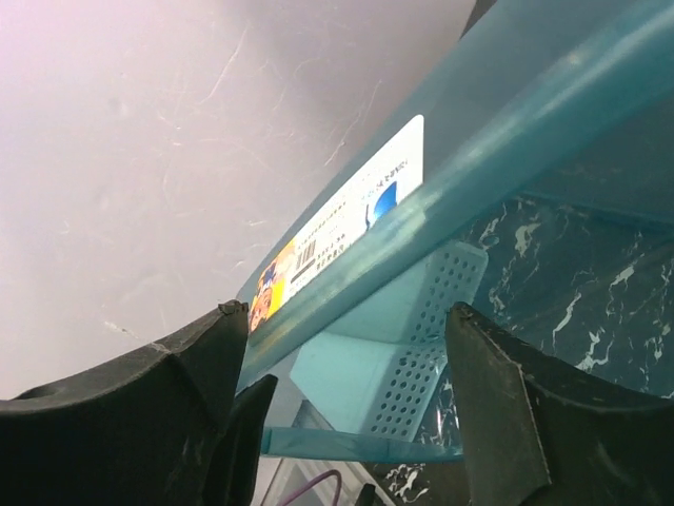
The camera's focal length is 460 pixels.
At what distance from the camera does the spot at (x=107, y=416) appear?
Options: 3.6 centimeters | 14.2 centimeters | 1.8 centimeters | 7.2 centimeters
7.2 centimeters
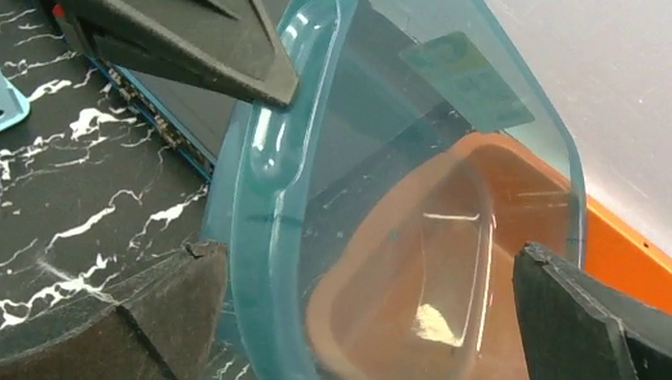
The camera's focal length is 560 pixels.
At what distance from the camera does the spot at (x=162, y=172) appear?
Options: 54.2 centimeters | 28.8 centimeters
54.2 centimeters
